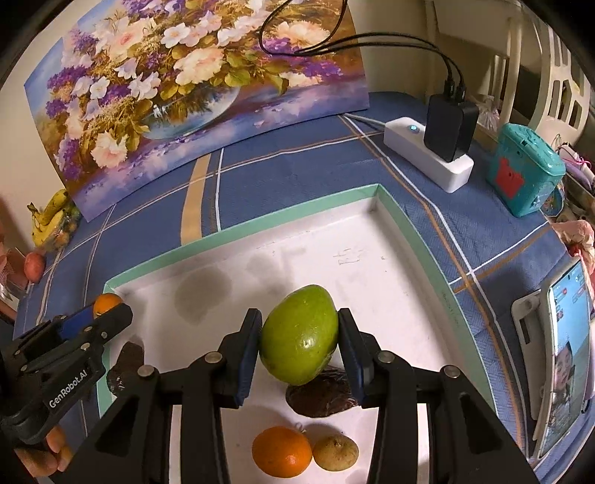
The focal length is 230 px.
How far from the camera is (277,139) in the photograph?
0.291 m

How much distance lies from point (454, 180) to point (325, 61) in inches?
9.72

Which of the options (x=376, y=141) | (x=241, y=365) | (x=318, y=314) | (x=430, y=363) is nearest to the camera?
(x=241, y=365)

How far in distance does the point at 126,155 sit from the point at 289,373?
0.394m

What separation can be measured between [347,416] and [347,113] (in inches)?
15.13

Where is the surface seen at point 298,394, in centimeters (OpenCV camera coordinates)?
(0.1, 7.8, 11.1)

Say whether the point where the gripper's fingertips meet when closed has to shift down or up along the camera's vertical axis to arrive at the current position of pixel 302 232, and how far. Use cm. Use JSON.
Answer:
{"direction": "up", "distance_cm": 5.6}

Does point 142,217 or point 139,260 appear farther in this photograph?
point 142,217

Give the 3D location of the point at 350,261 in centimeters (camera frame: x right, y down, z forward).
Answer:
(4.2, 0.4, 17.3)

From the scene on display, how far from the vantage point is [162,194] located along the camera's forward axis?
27.9 centimetres

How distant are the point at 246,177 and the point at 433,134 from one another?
21.1 cm

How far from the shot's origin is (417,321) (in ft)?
0.455

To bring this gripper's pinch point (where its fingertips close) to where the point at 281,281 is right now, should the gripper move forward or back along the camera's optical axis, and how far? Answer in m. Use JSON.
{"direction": "forward", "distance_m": 0.046}

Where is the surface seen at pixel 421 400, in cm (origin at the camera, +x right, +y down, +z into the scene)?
(4.5, 5.3, 6.1)

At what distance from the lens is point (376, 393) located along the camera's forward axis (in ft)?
0.201

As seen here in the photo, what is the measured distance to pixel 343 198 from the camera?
17.9cm

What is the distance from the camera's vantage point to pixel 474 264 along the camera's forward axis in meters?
0.148

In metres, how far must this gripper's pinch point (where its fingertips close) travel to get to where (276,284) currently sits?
0.050

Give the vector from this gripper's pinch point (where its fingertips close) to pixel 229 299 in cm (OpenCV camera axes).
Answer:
(-5.5, -0.1, 4.6)

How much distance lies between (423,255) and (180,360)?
0.661 ft

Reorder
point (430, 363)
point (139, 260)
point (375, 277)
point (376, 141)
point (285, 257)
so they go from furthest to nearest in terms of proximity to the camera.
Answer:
point (376, 141)
point (139, 260)
point (285, 257)
point (375, 277)
point (430, 363)

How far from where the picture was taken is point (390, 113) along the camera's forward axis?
0.296 metres

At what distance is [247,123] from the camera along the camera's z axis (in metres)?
0.295

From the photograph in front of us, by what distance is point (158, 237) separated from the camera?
8.89 inches

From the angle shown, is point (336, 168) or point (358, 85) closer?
point (336, 168)

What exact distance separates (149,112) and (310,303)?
0.356 meters

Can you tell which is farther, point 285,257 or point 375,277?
point 285,257
